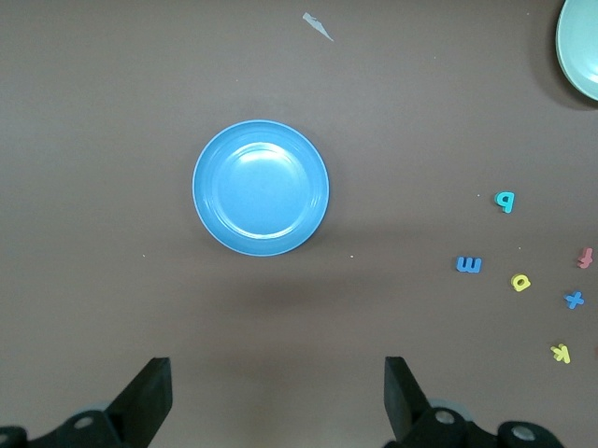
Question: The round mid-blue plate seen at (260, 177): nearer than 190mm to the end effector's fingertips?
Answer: No.

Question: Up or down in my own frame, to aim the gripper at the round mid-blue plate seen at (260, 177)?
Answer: Up.

